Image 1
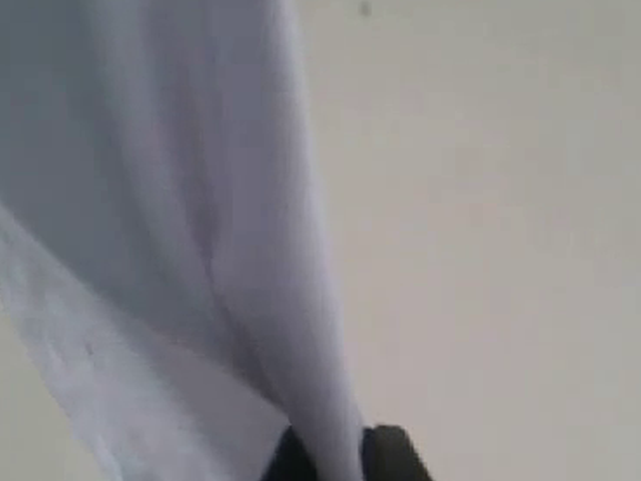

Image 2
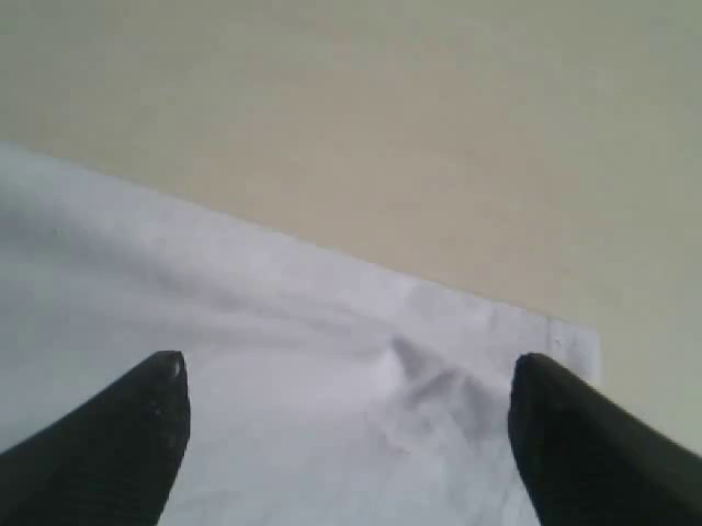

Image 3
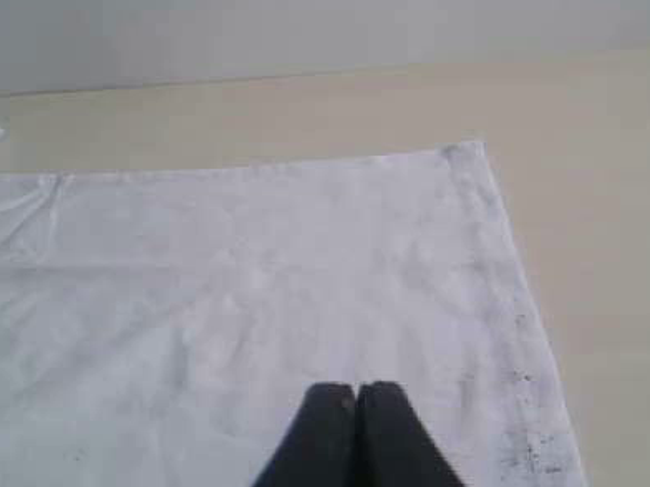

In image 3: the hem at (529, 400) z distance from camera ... 0.361m
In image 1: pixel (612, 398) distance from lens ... 0.495m
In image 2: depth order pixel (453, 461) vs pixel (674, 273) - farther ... Pixel (674, 273)
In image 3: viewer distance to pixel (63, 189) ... 0.557m
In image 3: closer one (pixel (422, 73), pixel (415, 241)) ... Pixel (415, 241)
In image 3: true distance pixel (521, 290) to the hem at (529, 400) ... 0.076m
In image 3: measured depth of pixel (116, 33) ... 0.664m
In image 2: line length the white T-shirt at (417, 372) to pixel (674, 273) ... 0.132m
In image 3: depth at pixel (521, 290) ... 0.421m
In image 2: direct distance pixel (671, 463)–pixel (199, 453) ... 0.167m
